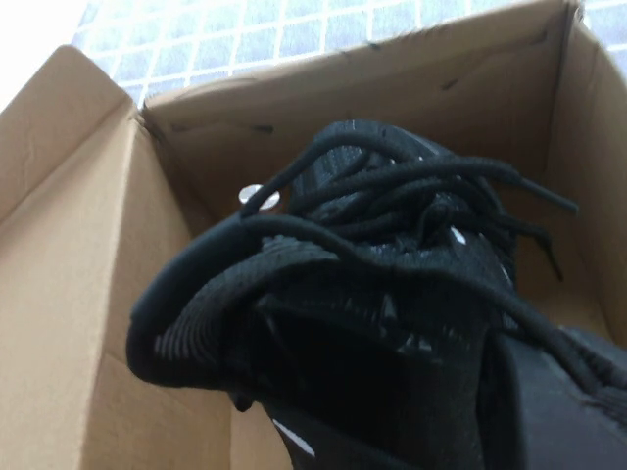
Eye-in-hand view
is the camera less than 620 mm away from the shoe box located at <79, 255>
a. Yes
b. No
a
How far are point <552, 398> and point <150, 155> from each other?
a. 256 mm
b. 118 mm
a
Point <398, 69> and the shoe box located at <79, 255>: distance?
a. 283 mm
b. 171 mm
b
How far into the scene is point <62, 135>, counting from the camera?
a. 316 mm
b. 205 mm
a
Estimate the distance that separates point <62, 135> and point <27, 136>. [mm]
19 mm
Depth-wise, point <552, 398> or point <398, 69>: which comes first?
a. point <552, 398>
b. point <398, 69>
a
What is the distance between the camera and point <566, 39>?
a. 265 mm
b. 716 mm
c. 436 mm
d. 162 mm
a
